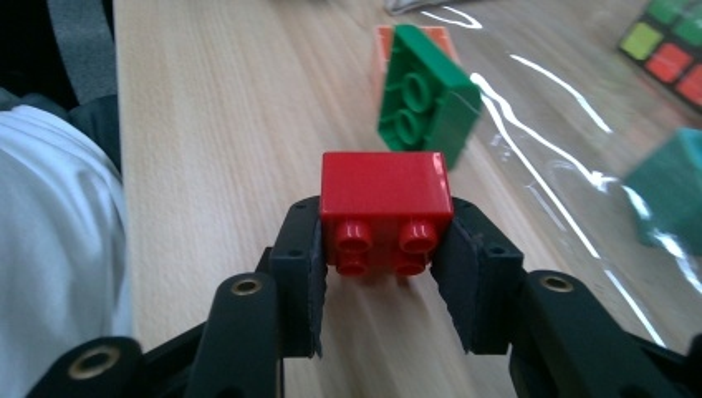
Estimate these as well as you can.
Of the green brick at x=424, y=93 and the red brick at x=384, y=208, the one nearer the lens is the red brick.
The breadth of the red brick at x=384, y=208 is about 2.9 cm.
